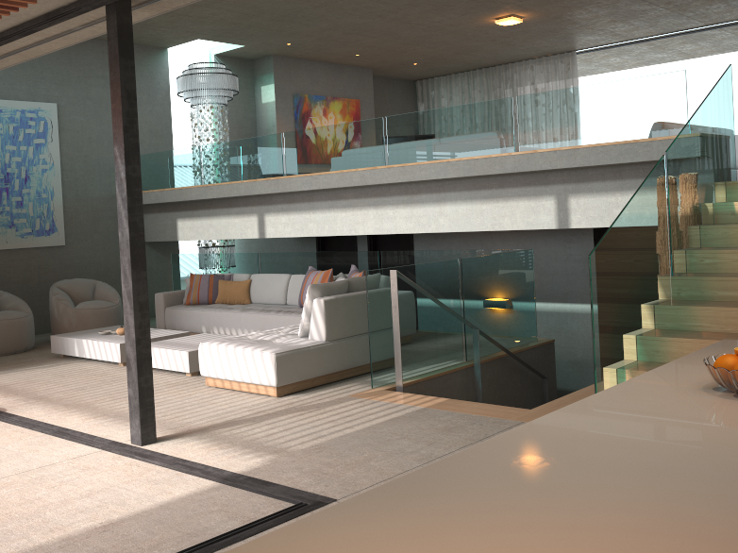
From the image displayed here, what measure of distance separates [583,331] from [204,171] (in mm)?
5521

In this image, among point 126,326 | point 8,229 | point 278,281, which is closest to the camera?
point 126,326

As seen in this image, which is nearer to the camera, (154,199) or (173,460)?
(173,460)

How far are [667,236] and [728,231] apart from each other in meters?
0.70

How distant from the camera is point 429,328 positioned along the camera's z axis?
757 cm

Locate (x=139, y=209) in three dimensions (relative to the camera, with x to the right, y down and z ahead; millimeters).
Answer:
(-1521, -446, 5446)

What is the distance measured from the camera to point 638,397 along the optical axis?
2.35 meters

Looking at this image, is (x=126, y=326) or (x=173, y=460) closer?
(x=173, y=460)

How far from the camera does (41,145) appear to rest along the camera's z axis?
37.9 ft

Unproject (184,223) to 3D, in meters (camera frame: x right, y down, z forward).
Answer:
(-2.71, -0.78, 12.12)

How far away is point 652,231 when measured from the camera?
6015mm

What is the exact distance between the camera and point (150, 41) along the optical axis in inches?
496

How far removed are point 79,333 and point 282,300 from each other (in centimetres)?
239

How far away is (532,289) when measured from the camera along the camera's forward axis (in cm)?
894

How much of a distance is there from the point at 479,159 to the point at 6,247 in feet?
22.2

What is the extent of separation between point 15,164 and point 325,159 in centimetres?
453

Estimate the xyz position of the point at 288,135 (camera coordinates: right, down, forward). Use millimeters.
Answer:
(-1021, -1785, 10432)

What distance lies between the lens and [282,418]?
6.09 metres

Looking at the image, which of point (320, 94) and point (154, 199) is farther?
point (320, 94)

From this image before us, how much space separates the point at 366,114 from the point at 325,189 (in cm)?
651

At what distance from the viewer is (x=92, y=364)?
8847 mm

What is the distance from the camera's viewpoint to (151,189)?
12.4 m

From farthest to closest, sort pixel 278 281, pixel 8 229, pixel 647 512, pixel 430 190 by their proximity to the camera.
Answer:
1. pixel 8 229
2. pixel 278 281
3. pixel 430 190
4. pixel 647 512
